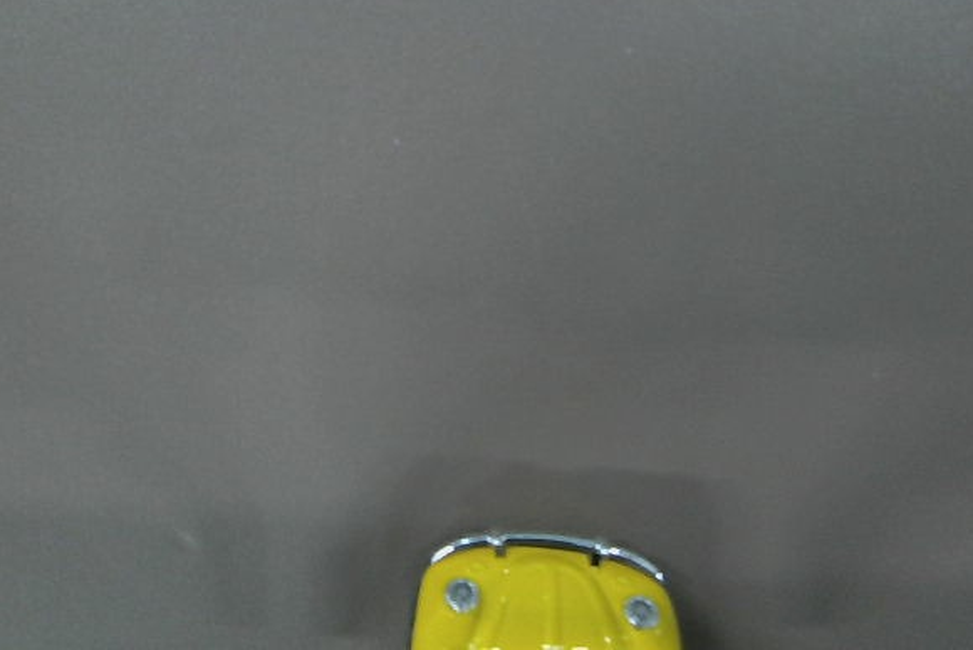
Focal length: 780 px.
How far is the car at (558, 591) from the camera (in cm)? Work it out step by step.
True span ≈ 4.8 cm
Edge pixels: (418, 591), (668, 591)
Apparent span = 668 - 418 = 250 px
Depth = focal length · true span / apparent span = 780 · 4.8 / 250 = 15.0 cm
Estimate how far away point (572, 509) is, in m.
0.163
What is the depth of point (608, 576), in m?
0.150
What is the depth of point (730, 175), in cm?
15.8
